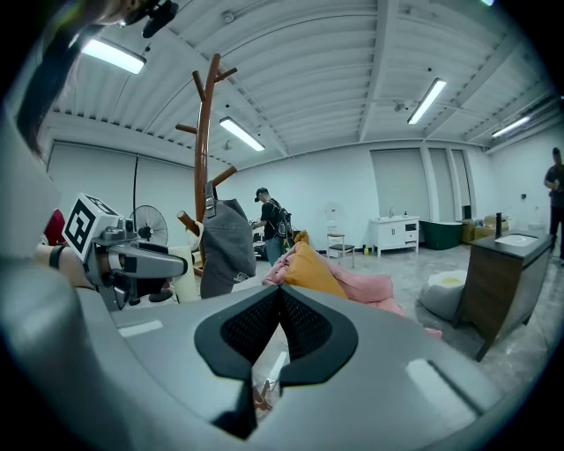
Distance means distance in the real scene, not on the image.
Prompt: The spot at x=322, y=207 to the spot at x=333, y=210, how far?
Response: 0.26 m

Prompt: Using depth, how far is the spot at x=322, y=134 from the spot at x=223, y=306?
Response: 3.44 m

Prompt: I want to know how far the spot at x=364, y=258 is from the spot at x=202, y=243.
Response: 2.93 m

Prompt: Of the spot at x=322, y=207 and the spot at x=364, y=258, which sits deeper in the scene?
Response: the spot at x=322, y=207

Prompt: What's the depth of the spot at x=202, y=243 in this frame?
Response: 0.27 m

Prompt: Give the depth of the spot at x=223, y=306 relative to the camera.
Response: 0.06 m

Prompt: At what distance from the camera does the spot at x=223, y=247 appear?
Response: 0.24 m

